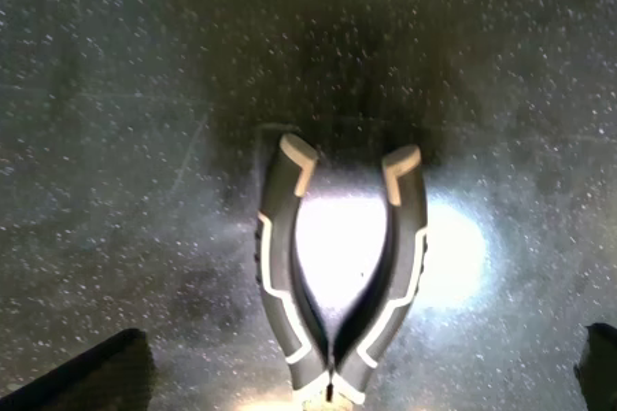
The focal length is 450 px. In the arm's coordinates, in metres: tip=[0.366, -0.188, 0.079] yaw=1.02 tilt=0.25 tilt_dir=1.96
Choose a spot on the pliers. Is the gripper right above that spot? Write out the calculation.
Pliers: pixel (279, 263)
Where the gripper would land: (341, 242)
Gap right in the image ≈ -0.021 m
Gap up in the image ≈ -0.001 m
Image right, in the arm's axes = (cos(yaw), sin(yaw)) = (cos(1.02), sin(1.02)) = (0.523, 0.852)
Image up, in the arm's axes = (-sin(yaw), cos(yaw)) = (-0.852, 0.523)
Move = gap right * image right + gap up * image up = -0.021 * (0.523, 0.852) + (-0.001) * (-0.852, 0.523) = (-0.010, -0.018) m
New position = tip + move = (0.366, -0.188) + (-0.010, -0.018) = (0.356, -0.206) m
Distance to move = sqrt((-0.010)^2 + (-0.018)^2) = 0.021 m
Lined up (within 0.02 m)? 0.021 >= 0.02, so no
